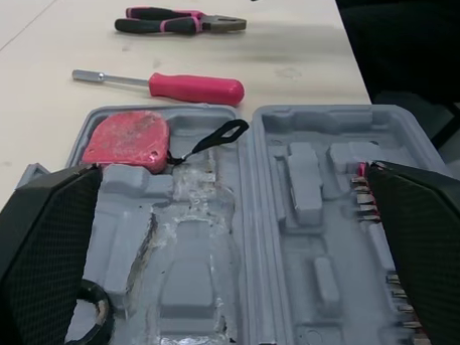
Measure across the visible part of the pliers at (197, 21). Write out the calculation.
Physical size: about 15.7 cm
Opposite edges: (116, 20), (246, 22)
Size in pixels = sqrt((246 - 116)^2 + (22 - 20)^2) = 130 px
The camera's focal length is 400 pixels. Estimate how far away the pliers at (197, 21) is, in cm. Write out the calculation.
Distance from the camera = focal length * physical size / size in pixels = 400 * 15.7 / 130 = 48.3 cm
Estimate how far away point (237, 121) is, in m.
0.272
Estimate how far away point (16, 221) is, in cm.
6.6
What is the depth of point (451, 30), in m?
0.844
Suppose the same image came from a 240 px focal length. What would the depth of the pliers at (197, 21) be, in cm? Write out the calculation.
Distance from the camera = focal length * physical size / size in pixels = 240 * 15.7 / 130 = 29.0 cm
